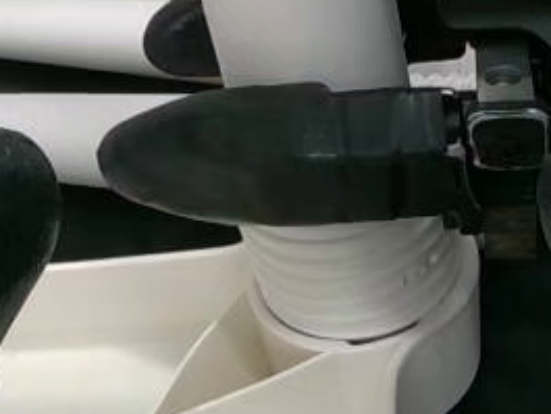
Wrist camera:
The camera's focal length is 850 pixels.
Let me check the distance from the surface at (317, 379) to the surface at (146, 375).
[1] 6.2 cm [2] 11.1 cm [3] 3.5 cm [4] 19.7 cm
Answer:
[1]
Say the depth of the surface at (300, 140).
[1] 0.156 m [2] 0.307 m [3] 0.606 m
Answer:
[1]
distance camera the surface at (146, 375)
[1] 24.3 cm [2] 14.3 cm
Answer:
[1]
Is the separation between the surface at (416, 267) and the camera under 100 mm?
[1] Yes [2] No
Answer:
[2]
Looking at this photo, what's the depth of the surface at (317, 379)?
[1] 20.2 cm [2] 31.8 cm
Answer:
[1]
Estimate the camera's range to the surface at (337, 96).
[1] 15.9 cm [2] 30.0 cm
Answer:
[1]
